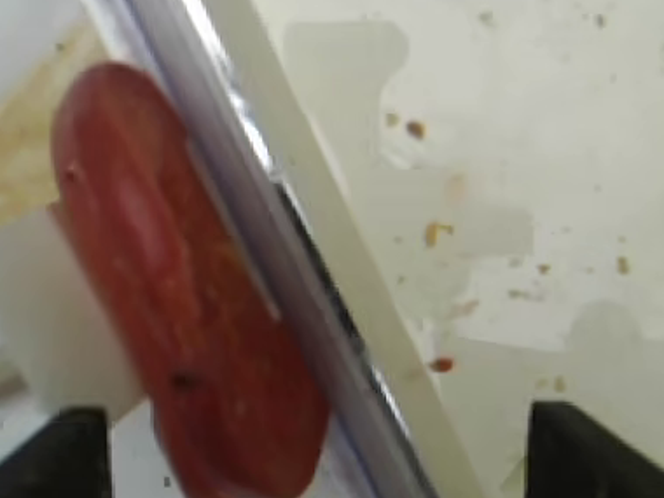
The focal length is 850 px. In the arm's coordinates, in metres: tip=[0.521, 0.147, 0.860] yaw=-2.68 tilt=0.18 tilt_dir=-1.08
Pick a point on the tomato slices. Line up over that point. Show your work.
Tomato slices: at (187, 292)
Spot straight below the gripper: (317, 356)
Error right in the image ≈ -0.022 m
Error up in the image ≈ 0.019 m
Image right, in the arm's axes = (cos(yaw), sin(yaw)) = (cos(-2.68), sin(-2.68)) = (-0.895, -0.445)
Image up, in the arm's axes = (-sin(yaw), cos(yaw)) = (0.445, -0.895)
Move = error right × image right + error up × image up = -0.022 × (-0.895, -0.445) + 0.019 × (0.445, -0.895) = (0.028, -0.007) m
New position = tip + move = (0.521, 0.147) + (0.028, -0.007) = (0.549, 0.140) m
Distance to move = √(0.028² + (-0.007)²) = 0.029 m
Lined up to begin with (within 0.02 m)? 0.029 ≥ 0.02, so no
